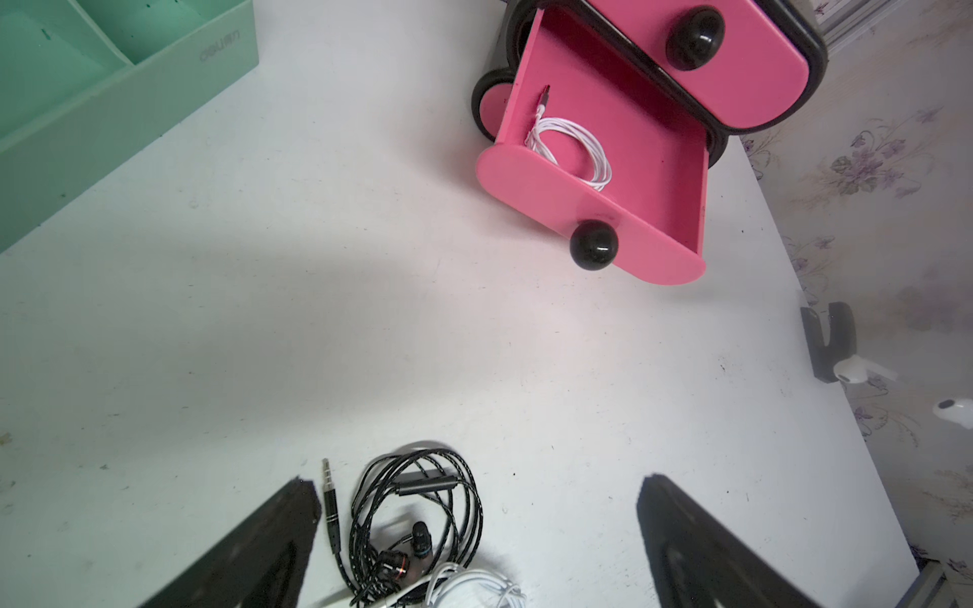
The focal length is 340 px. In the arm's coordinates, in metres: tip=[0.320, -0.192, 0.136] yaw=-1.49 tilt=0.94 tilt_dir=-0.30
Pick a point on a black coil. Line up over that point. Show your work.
Black coil: at (425, 484)
Going straight down, the gripper lands at: (385, 468)
Gap right in the image ≈ 0.024 m
Gap up in the image ≈ -0.009 m
Image right, in the arm's axes = (cos(yaw), sin(yaw)) = (cos(-1.49), sin(-1.49)) = (0.081, -0.997)
Image up, in the arm's axes = (-sin(yaw), cos(yaw)) = (0.997, 0.081)
Move = gap right × image right + gap up × image up = 0.024 × (0.081, -0.997) + (-0.009) × (0.997, 0.081) = (-0.007, -0.025) m
Goal = tip + move = (0.320, -0.192) + (-0.007, -0.025) = (0.313, -0.217) m
Distance to move = √((-0.007)² + (-0.025)²) = 0.026 m
Lined up already (within 0.02 m)? 0.026 ≥ 0.02, so no
